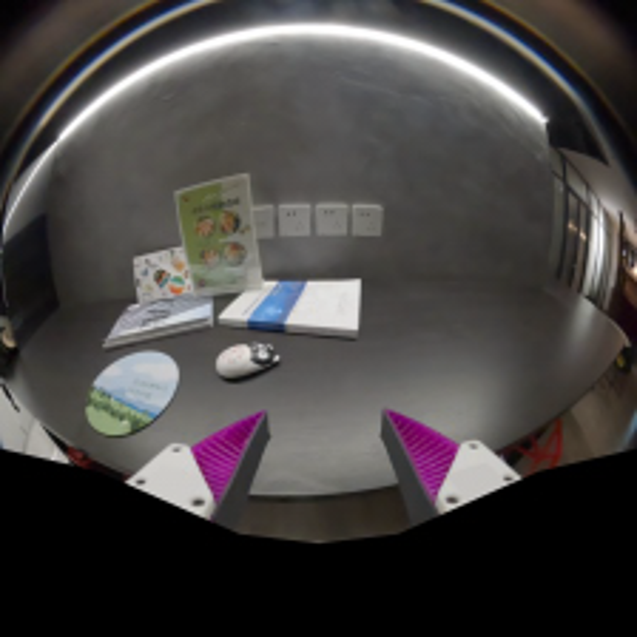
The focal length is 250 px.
Figure out whether the smaller printed card at 163,274 or the surface at 231,157 is nearer the camera.
surface at 231,157
how much farther is the surface at 362,385 compared to the surface at 467,447
Measure in mm. Just the number.
277
Less than 200 mm from the camera: is that where the surface at 499,373 is? (yes/no)
no
How far does the surface at 479,194 lie from the point of view of this shot, in mm? Just the number.
631
how far is the surface at 371,189 from the smaller printed card at 163,274 in real life
Measure in mm. Just the number.
668
